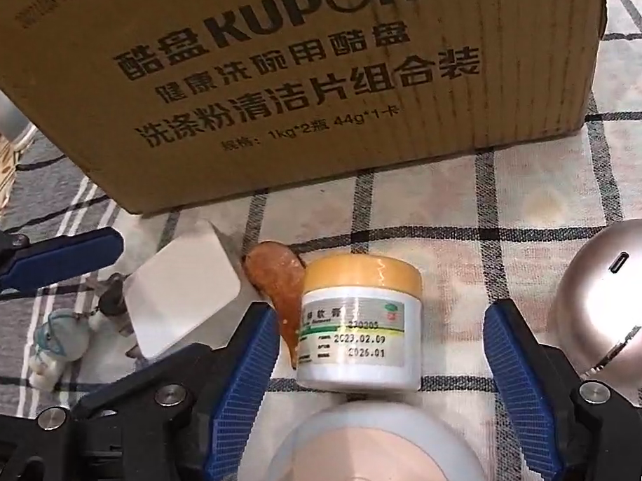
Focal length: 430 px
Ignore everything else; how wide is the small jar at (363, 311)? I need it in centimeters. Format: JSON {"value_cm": 3.6}
